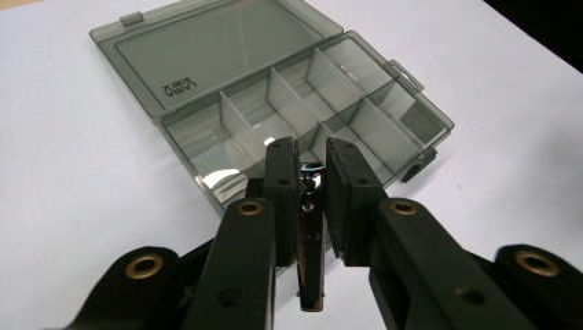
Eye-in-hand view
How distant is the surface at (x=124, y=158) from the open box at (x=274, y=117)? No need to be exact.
13 centimetres

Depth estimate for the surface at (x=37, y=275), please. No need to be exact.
18 centimetres

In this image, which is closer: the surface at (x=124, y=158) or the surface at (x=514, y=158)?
the surface at (x=124, y=158)

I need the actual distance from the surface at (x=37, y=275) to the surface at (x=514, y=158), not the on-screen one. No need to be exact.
41 centimetres

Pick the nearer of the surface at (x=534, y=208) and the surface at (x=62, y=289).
the surface at (x=62, y=289)

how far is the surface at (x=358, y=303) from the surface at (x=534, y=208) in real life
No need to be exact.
20 centimetres

